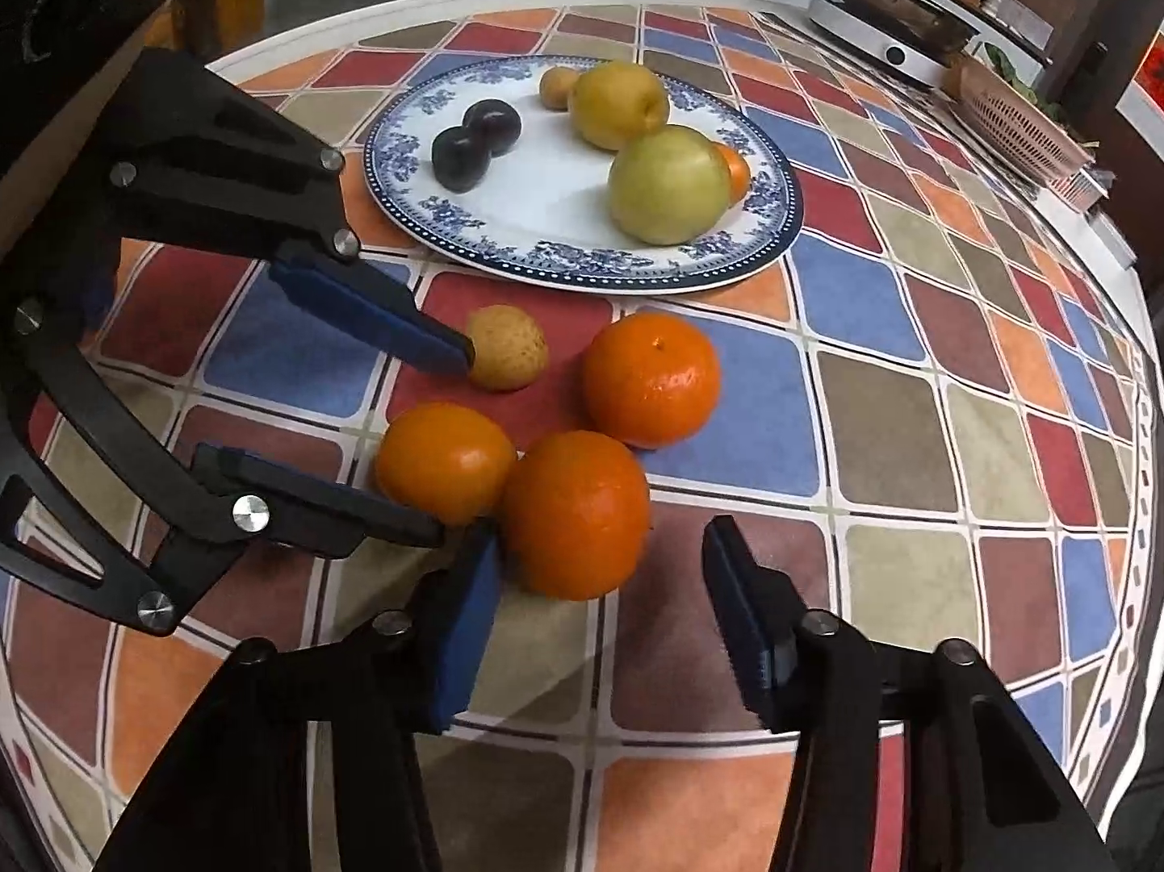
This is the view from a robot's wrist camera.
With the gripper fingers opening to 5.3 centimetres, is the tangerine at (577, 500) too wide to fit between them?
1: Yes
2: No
2
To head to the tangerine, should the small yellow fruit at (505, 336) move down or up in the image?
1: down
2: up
1
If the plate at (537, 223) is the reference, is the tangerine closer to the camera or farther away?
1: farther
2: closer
2
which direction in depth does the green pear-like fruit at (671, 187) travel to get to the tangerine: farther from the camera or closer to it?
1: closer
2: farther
1
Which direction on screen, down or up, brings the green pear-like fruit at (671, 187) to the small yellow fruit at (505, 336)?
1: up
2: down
2
